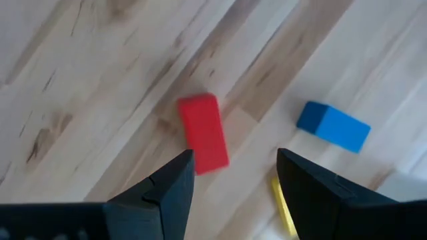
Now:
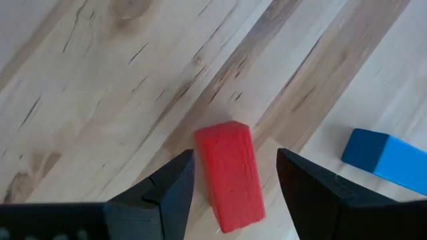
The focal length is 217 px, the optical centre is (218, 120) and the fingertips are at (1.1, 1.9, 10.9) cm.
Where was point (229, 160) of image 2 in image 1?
[203, 124]
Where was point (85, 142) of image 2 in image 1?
[91, 107]
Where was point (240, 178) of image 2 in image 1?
[211, 137]
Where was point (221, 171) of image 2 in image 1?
[196, 130]
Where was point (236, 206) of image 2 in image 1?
[207, 156]
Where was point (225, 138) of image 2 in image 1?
[201, 107]
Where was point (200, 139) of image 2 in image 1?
[181, 107]
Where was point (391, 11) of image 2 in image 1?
[341, 5]
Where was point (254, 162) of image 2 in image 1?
[221, 124]
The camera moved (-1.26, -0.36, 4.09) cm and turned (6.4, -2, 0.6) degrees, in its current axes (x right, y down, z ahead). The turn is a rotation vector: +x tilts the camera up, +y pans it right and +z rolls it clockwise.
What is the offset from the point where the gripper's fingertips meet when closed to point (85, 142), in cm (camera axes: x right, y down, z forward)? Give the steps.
In image 1: (91, 107)
Lens distortion: small
Without the rotation = (91, 107) rotated by (-6.4, 2, -0.6) degrees = (101, 133)
Disparity in x = 101 − 85 = 16 px
Pixels from centre = 101 − 218 = -117 px
Depth = (focal length × move right − pixels from centre × move ahead) ÷ disparity = (217 × (-1.26) − (-117) × 4.09) ÷ 16 = (-273.42 − (-478.53)) ÷ 16 = 205.11 ÷ 16 = 12.8 cm
Right of the camera = (x − centre x) × depth ÷ focal length = (85 − 218) × 12.8 ÷ 217 = -7.8 cm
Down from the camera = (y − centre y) × depth ÷ focal length = (142 − 120) × 12.8 ÷ 217 = 1.3 cm
Offset = (right, down, depth) − fingertips = (-7.8, 1.3, 12.8) − (1.1, 1.9, 10.9) = (-8.9, -0.6, 1.9) cm
Would the fingertips close on that exact spot? no
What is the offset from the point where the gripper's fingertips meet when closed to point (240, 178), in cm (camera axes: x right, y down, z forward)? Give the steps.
In image 1: (211, 137)
Lens distortion: small
Without the rotation = (211, 137) rotated by (-6.4, 2, -0.6) degrees = (219, 162)
Disparity in x = 219 − 240 = -21 px
Pixels from centre = 219 − 218 = 1 px
Depth = (focal length × move right − pixels from centre × move ahead) ÷ disparity = (217 × (-1.26) − 1 × 4.09) ÷ (-21) = (-273.42 − 4.09) ÷ (-21) = -277.51 ÷ (-21) = 13.2 cm
Right of the camera = (x − centre x) × depth ÷ focal length = (240 − 218) × 13.2 ÷ 217 = 1.3 cm
Down from the camera = (y − centre y) × depth ÷ focal length = (178 − 120) × 13.2 ÷ 217 = 3.5 cm
Offset = (right, down, depth) − fingertips = (1.3, 3.5, 13.2) − (1.1, 1.9, 10.9) = (0.2, 1.6, 2.3) cm
Would the fingertips close on that exact spot? no
